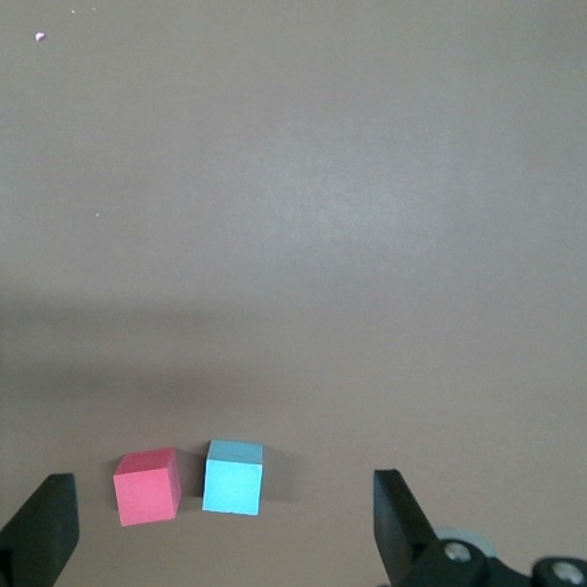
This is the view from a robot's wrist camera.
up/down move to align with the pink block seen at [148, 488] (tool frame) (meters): down 0.19
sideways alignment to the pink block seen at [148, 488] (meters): left 0.11
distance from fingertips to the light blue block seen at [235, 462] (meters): 0.40
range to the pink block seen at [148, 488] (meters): 0.55
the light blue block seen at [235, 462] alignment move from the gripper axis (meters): left 0.01; down 0.17
